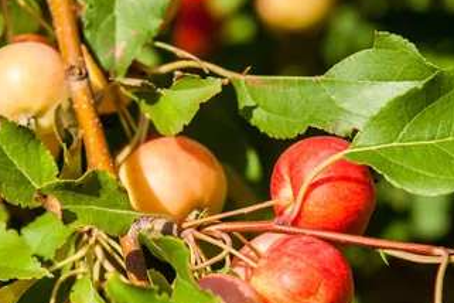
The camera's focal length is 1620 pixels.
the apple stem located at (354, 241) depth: 43.0 cm
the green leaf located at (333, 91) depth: 47.7 cm
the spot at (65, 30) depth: 49.8 cm
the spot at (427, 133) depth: 44.3 cm
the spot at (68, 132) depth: 48.2 cm
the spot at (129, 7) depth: 50.0 cm
